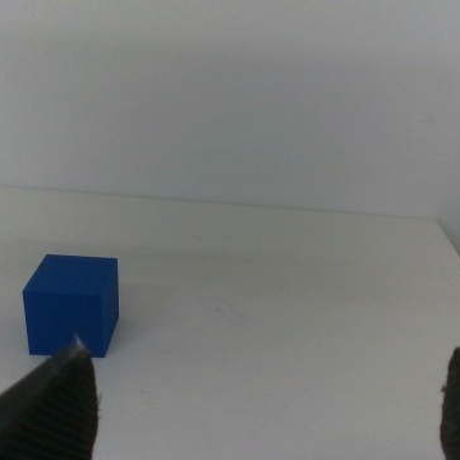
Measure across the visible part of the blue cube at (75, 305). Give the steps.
True size ≈ 6.5 cm
Opposite edges: (23, 303), (118, 307)
Size in pixels = √((118 - 23)² + (307 - 303)²) = 95 px
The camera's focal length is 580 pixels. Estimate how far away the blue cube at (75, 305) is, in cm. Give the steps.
Depth = focal length · true size / size in pixels = 580 · 6.5 / 95 = 39.7 cm
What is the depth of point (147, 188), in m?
0.655
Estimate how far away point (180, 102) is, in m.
0.611
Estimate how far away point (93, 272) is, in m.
0.396
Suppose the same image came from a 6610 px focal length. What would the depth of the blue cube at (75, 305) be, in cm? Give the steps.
Depth = focal length · true size / size in pixels = 6610 · 6.5 / 95 = 452.3 cm
